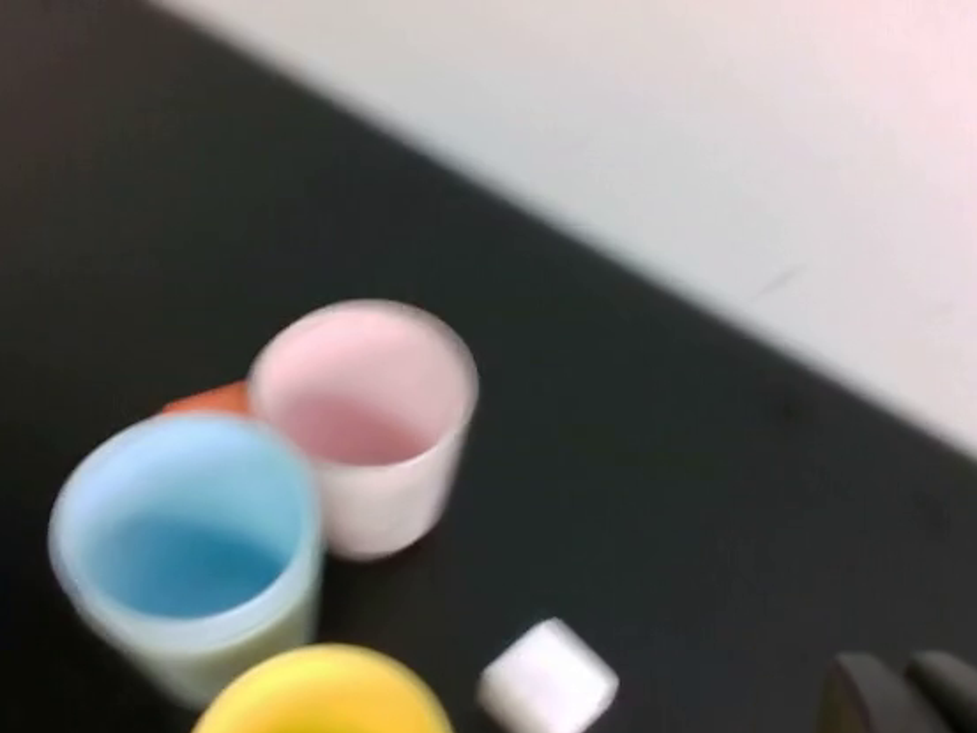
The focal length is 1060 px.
Question: If the robot finishes with the light blue cup at pixel (x=184, y=525) and moves on to the white block at pixel (x=546, y=687), is its sideways motion in the image to the left or right?
Answer: right

Question: Numbering them 1 and 2 from the left in this photo, which gets number 1, the light blue cup at pixel (x=184, y=525) or the white block at pixel (x=546, y=687)?
Answer: the light blue cup

Question: Looking from the bottom of the picture upward, is the orange block at pixel (x=228, y=398) seen earlier than the white block at pixel (x=546, y=687)?
Answer: no

